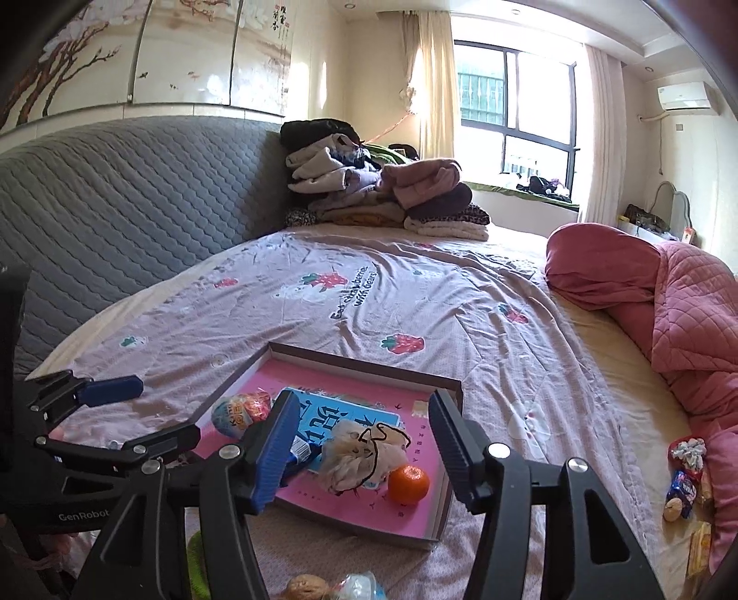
The distance between the lens and point (218,375) is 396 mm.
Relative to the camera, point (312,178) sits at a depth of 1251 mm.
Comparing how far point (412,366) and point (187,150) are from the camera, the nearer is point (412,366).
Seen from the camera, point (442,465) lies at a depth of 277 mm.
Comparing point (382,145) and point (354,520), the more distant object is point (382,145).
A string stretched from point (218,375) to point (187,150) would measure 888 mm.
